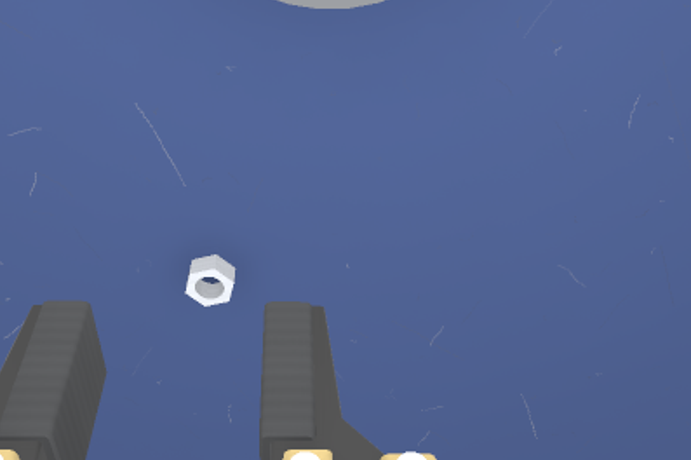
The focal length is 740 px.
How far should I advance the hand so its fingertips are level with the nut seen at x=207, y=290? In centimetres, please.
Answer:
6.5 centimetres
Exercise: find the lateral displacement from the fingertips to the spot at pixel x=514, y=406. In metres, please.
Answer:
right 0.096 metres
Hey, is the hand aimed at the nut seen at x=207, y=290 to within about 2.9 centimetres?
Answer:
no
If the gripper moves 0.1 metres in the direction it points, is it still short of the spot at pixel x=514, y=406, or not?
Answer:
no
